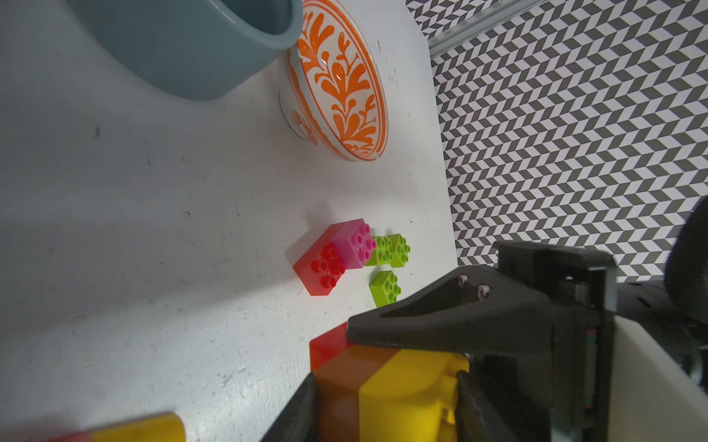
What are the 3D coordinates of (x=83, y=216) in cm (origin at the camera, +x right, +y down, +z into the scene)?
(-13.0, -0.9, 11.0)

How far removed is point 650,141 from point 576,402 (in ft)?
2.27

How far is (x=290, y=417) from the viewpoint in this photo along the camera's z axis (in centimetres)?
6.2

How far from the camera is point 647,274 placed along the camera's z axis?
530 mm

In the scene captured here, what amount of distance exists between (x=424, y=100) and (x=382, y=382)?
0.62 meters

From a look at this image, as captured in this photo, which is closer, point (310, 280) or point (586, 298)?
point (586, 298)

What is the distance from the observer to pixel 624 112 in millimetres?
524

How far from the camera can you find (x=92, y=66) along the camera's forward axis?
0.12m

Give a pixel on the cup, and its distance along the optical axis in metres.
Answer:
(183, 46), 0.110 metres

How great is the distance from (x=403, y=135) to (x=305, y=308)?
13.94 inches

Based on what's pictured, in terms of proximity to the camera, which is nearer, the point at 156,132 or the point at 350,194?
the point at 156,132

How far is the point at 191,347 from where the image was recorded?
0.456 feet

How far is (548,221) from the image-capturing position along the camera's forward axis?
24.22 inches

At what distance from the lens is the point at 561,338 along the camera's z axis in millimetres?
88

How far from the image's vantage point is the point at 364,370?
0.08 meters

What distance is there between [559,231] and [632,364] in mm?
640

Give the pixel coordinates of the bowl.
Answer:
(345, 87)

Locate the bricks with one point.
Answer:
(321, 267)

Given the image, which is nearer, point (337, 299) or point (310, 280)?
point (310, 280)

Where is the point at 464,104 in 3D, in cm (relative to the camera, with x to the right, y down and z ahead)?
(24.5, -35.1, 68.9)
